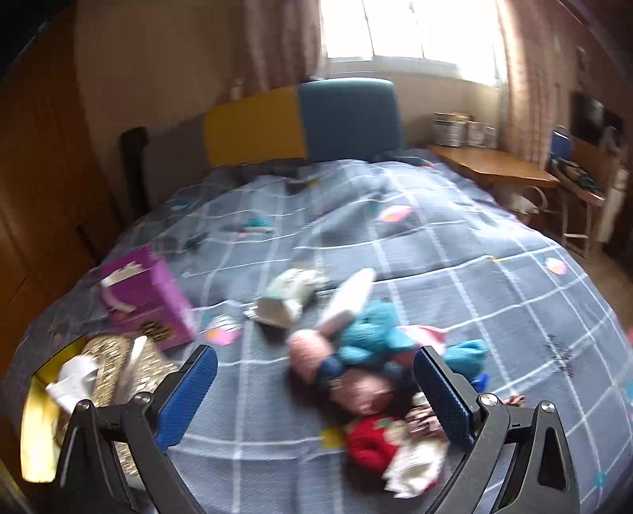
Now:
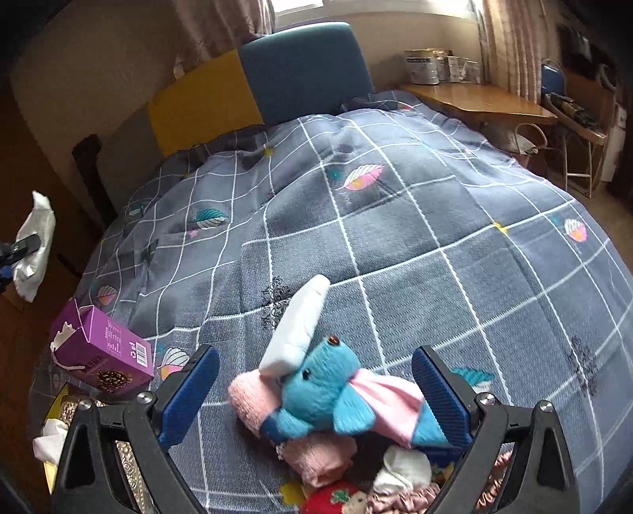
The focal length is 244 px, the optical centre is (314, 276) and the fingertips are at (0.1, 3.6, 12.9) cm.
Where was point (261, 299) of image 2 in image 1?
[310, 288]
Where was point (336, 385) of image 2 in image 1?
[388, 325]
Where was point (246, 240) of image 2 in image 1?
[297, 245]
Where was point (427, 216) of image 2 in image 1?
[442, 245]
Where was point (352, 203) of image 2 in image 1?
[386, 231]
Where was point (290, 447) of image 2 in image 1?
[344, 378]
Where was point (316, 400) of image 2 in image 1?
[375, 334]
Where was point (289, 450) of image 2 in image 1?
[343, 381]
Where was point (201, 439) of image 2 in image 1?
[243, 391]
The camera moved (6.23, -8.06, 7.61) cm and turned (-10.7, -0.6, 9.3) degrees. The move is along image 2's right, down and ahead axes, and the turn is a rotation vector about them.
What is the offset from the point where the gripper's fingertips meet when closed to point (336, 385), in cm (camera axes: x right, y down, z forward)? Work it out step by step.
In image 1: (388, 325)
Lens distortion: small
Without the rotation = (388, 325) rotated by (10.7, 0.6, -9.3) degrees = (393, 266)
Disparity in y = 266 - 385 = -119 px
Pixels from centre = 266 - 276 = -10 px
Depth = (focal length * move down - pixels from centre * move ahead) / disparity = (244 * (-8.06) - (-10) * 7.61) / (-119) = (-1966.64 - (-76.1)) / (-119) = -1890.54 / (-119) = 15.9 cm
Right of the camera ~ 1.5 cm
Down from the camera ~ 7.7 cm
Offset = (right, down, depth) - fingertips = (1.5, 7.7, 15.9) - (0.1, 3.6, 12.9) = (1.4, 4.1, 3.0) cm
Would closing now pinch that exact spot? no
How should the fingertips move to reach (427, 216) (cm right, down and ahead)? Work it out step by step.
In image 1: (442, 245)
Lens distortion: large, but it mostly cancels out here
Without the rotation = (442, 245) rotated by (10.7, 0.6, -9.3) degrees = (441, 175)
Disparity in y = 175 - 216 = -41 px
Pixels from centre = 175 - 276 = -101 px
Depth = (focal length * move down - pixels from centre * move ahead) / disparity = (244 * (-8.06) - (-101) * 7.61) / (-41) = (-1966.64 - (-768.61)) / (-41) = -1198.03 / (-41) = 29.2 cm
Right of the camera ~ 15.0 cm
Down from the camera ~ -8.0 cm
Offset = (right, down, depth) - fingertips = (15.0, -8.0, 29.2) - (0.1, 3.6, 12.9) = (14.9, -11.6, 16.3) cm
Would closing now pinch that exact spot? no
